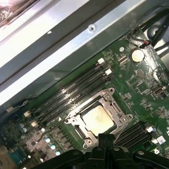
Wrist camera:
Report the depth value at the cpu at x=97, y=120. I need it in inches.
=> 9.4 inches
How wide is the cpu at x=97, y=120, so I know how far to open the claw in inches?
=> 1.8 inches
